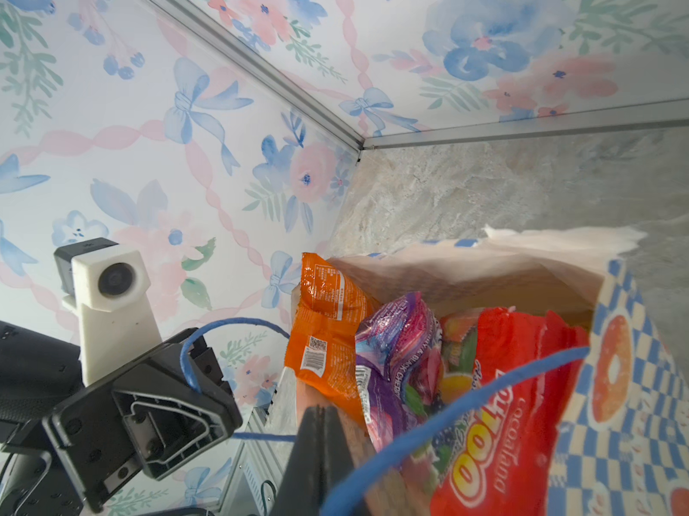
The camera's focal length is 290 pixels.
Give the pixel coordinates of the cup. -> Not in the image.
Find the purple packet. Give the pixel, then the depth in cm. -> (392,353), 21 cm
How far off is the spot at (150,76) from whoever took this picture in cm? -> 49 cm.
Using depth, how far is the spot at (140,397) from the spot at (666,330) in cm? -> 45 cm.
